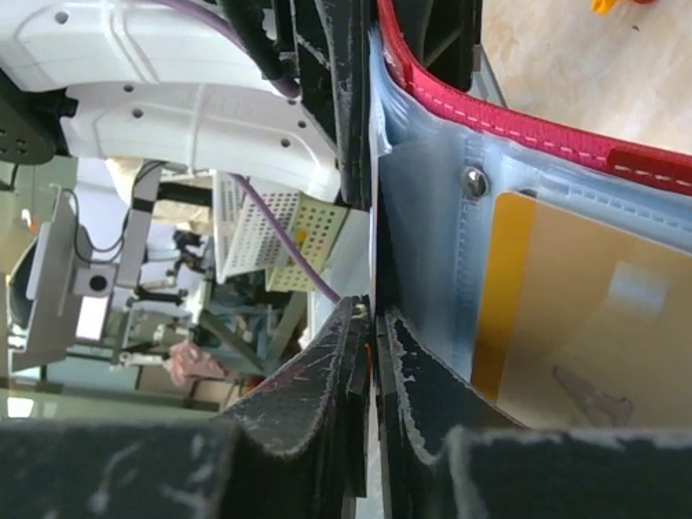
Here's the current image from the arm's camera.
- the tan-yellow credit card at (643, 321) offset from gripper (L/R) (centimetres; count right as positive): 5.4
